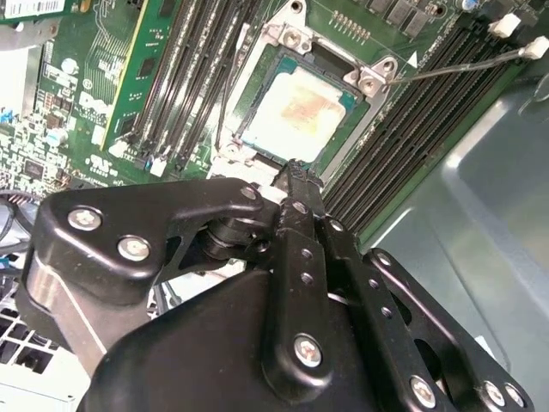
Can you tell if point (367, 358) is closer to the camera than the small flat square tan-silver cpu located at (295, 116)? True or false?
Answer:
true
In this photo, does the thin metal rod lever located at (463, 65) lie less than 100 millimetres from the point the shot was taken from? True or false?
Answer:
false
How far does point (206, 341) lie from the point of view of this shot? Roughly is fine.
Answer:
Along the camera's viewing axis, point (206, 341) is 6 centimetres out.
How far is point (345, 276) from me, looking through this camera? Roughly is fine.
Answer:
From where the picture was taken, point (345, 276) is about 10 centimetres away.
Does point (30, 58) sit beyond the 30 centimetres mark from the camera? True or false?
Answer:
false
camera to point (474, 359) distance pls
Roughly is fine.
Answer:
Looking through the camera, point (474, 359) is about 9 centimetres away.
